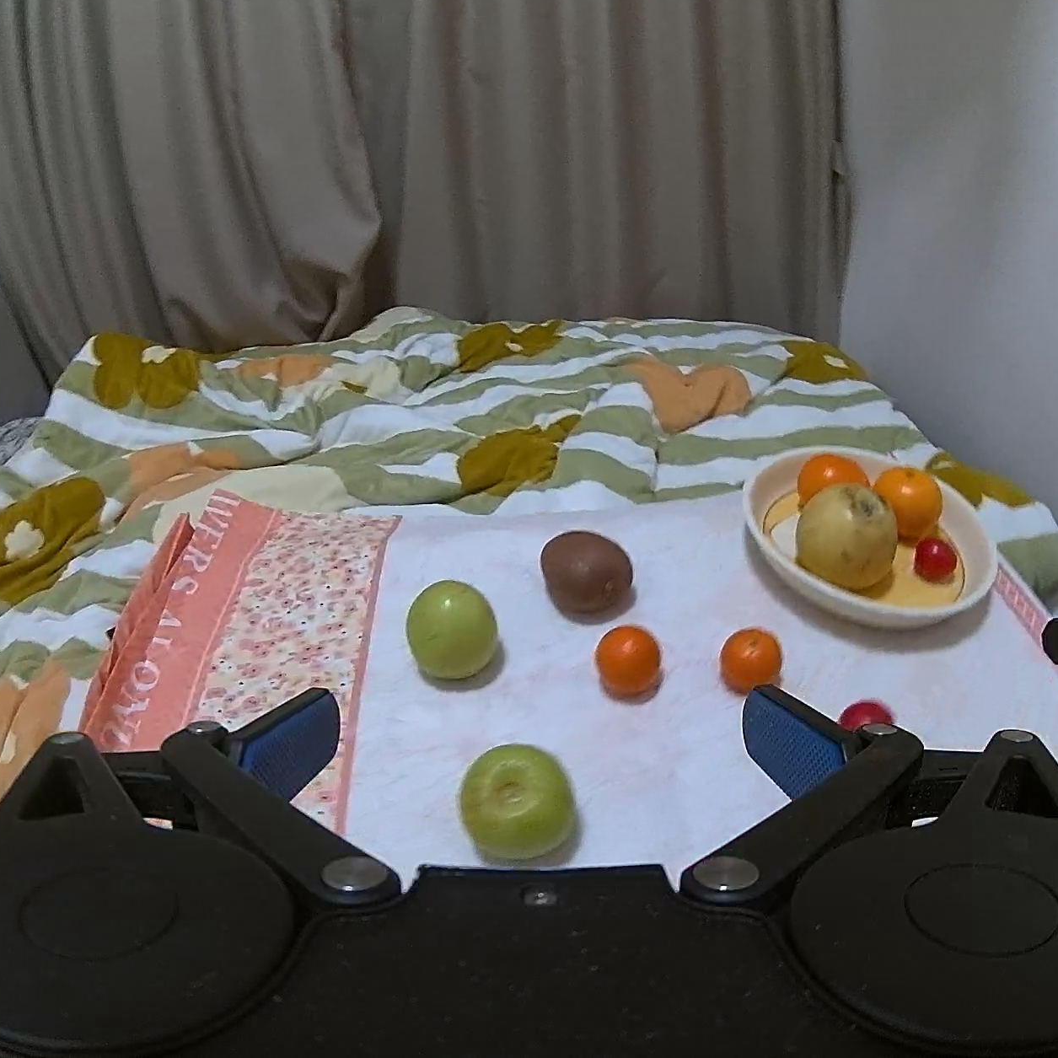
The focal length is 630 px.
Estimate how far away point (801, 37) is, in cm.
100.3
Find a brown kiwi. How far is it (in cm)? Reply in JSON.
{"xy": [586, 572], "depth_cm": 37.8}
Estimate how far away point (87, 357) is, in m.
0.940
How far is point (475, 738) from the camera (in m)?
0.325
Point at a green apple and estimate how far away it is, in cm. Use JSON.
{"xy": [515, 801], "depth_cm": 25.0}
